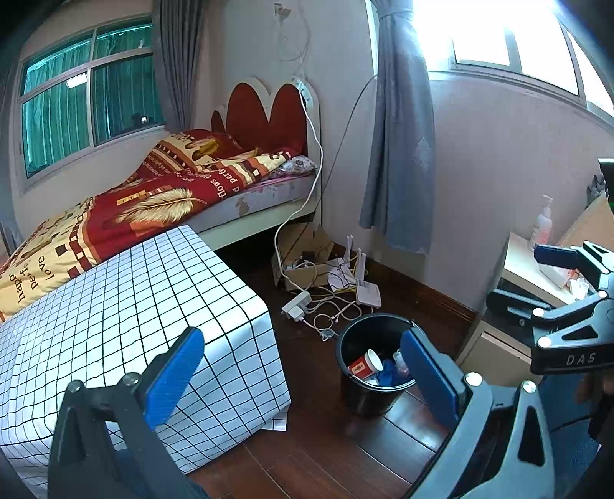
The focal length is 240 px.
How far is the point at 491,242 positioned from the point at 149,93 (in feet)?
9.231

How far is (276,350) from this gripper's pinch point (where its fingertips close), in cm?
32.5

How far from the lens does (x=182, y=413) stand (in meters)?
0.320

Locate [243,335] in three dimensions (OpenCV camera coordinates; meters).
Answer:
(-0.091, 0.120, 0.364)

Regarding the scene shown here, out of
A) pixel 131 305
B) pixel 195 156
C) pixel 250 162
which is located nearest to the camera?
pixel 131 305

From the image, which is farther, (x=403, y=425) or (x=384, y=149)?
(x=384, y=149)

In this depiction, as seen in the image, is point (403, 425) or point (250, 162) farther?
point (250, 162)

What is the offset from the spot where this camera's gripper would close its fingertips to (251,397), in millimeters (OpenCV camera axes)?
(-99, 246, 293)

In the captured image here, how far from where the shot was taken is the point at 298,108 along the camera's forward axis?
3.333ft

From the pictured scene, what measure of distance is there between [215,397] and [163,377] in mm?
376

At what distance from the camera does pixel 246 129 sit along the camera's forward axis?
142.9 centimetres

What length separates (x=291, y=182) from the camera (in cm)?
105.7

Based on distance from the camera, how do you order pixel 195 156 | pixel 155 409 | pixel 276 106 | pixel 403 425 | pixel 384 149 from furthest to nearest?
pixel 195 156, pixel 276 106, pixel 384 149, pixel 403 425, pixel 155 409

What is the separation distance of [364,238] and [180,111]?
6.462 feet

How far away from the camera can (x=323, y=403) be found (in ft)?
2.048

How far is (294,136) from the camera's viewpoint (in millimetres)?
1122

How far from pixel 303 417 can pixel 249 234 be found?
765 mm

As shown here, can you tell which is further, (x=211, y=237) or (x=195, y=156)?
(x=195, y=156)

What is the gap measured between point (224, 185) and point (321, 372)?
2.525 ft

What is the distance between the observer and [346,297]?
1.028 metres

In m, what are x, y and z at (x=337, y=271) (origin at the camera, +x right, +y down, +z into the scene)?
(0.189, 0.047, 1.162)

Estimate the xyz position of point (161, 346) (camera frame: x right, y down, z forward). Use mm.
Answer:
(-219, 134, 309)

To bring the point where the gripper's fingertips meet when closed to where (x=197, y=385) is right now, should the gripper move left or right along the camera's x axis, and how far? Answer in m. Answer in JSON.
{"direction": "left", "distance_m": 0.169}

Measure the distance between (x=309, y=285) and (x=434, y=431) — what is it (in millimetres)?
803

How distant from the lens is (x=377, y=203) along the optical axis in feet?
2.718

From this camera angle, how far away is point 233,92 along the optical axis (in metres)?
1.392

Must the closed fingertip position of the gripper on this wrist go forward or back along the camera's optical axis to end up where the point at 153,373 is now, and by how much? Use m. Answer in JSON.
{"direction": "back", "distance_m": 0.056}
